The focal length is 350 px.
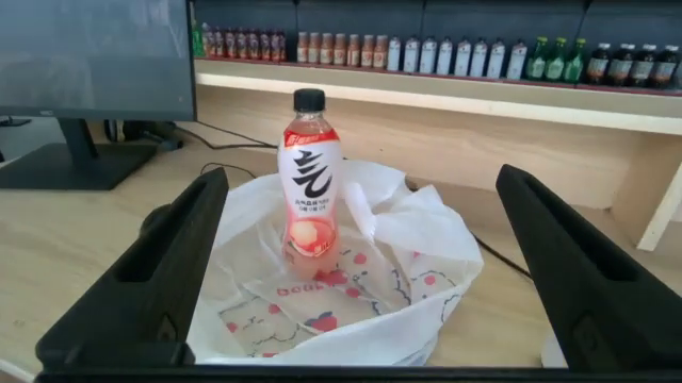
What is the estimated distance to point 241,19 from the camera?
7.259ft

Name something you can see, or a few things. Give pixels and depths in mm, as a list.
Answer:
- bag [426, 245]: 356 mm
- bottle [311, 176]: 335 mm

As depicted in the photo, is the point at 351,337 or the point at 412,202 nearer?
the point at 351,337

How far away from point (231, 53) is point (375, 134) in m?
1.697

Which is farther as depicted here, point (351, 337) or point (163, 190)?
point (163, 190)

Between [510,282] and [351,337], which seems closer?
[351,337]

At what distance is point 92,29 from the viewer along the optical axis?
546 millimetres

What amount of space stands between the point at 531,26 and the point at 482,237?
70.55 inches

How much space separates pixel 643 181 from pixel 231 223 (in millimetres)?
542

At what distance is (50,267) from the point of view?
1.406ft

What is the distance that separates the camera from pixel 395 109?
59.6 centimetres

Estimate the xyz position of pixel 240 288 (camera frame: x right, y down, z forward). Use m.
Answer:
(-0.108, 0.107, 0.385)

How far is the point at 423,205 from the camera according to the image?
1.197ft

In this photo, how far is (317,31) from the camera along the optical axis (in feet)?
7.103

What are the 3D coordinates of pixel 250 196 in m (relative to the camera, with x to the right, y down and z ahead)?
(-0.103, 0.005, 0.412)

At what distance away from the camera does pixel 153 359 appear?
0.059 meters

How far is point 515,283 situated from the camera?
0.405 meters

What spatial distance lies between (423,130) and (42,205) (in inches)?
24.86
